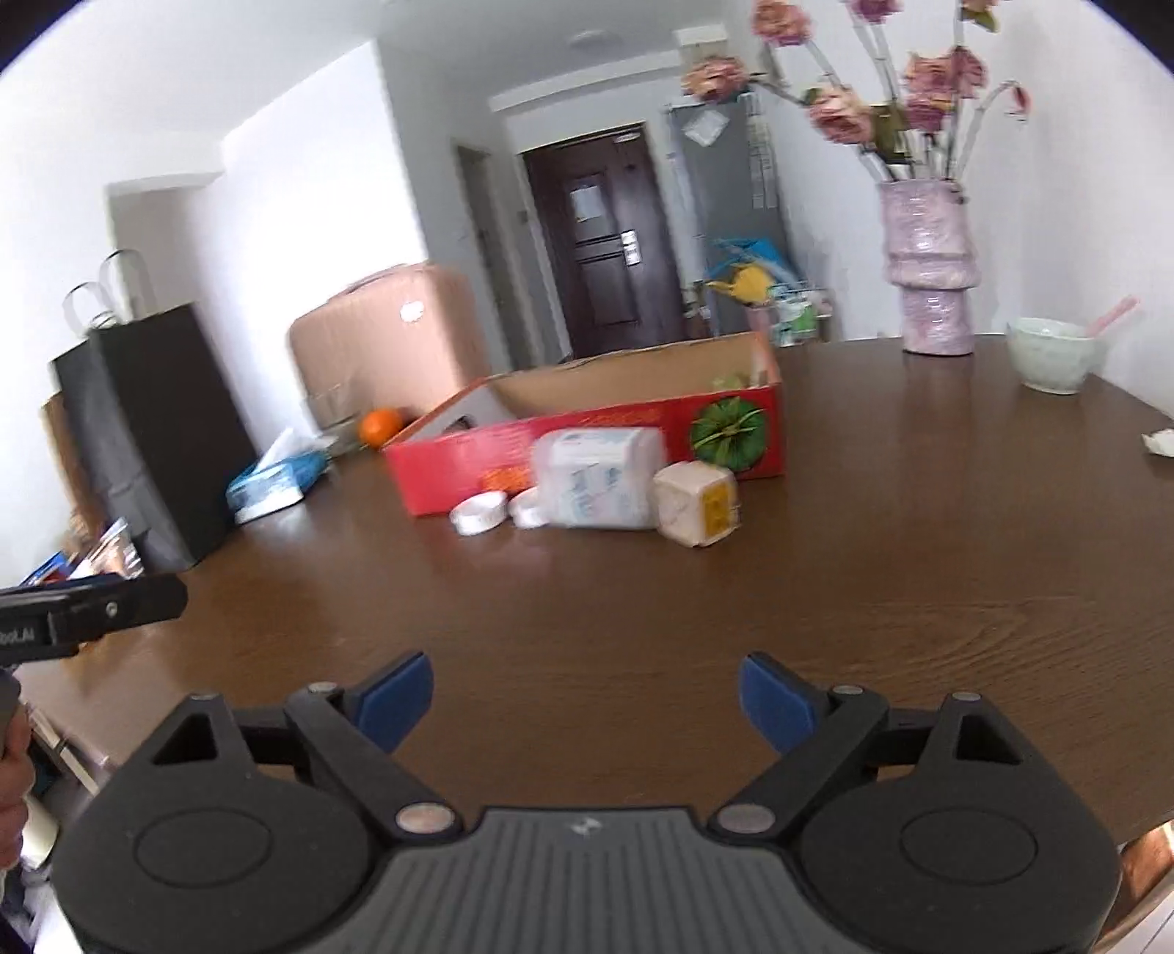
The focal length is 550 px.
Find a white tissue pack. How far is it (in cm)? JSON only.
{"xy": [599, 478], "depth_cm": 34.6}
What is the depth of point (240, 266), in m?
2.785
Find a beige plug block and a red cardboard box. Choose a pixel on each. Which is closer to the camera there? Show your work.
Beige plug block: at (695, 505), depth ≈ 31.2 cm
Red cardboard box: at (471, 462), depth ≈ 43.2 cm
Comparison: 31.2 < 43.2
Closer to the camera: beige plug block
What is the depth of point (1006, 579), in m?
0.226
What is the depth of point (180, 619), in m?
0.411
